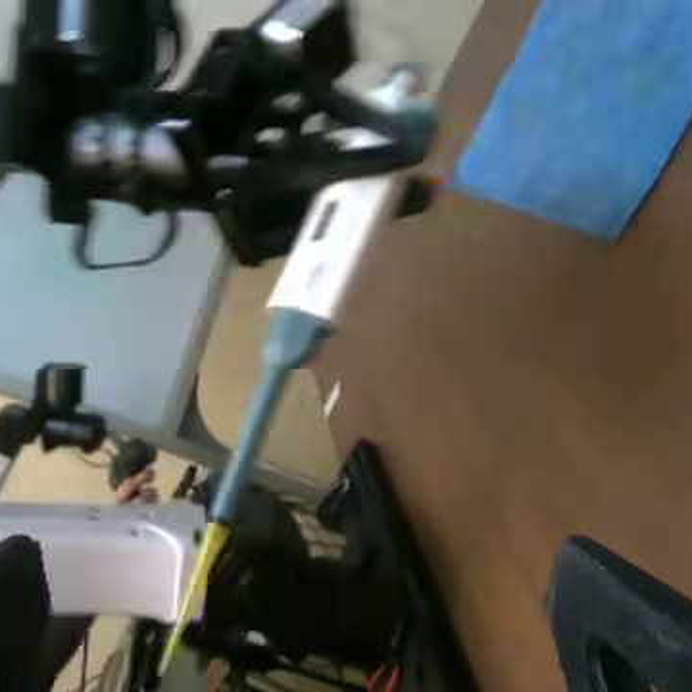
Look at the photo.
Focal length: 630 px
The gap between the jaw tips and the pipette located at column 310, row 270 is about 16.2 cm.
